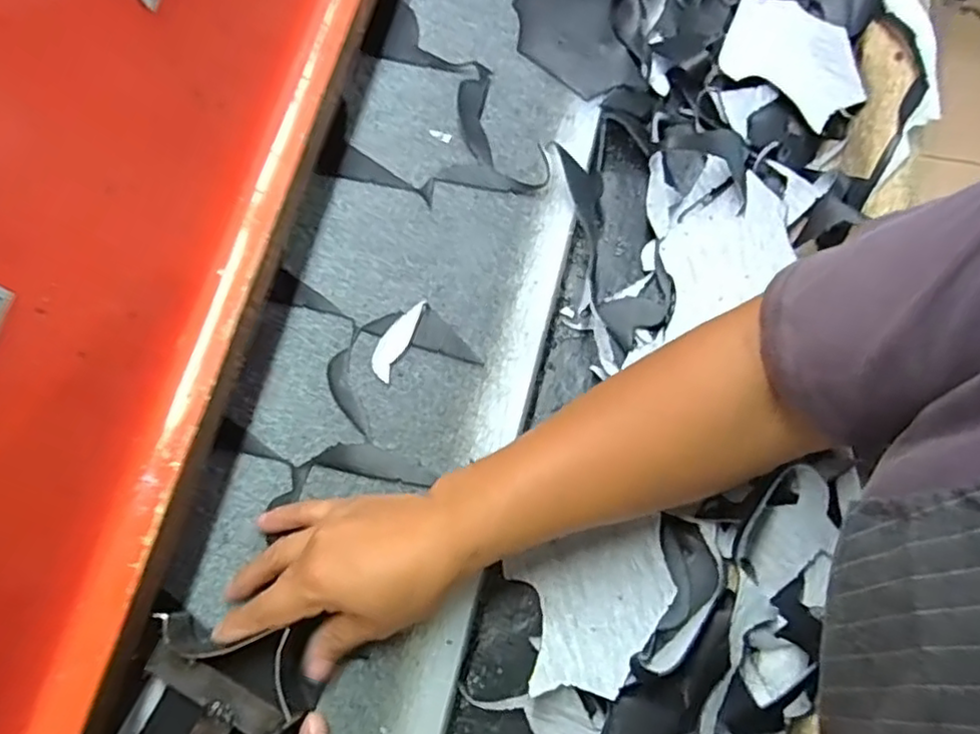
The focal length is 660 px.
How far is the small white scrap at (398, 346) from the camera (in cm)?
46.9
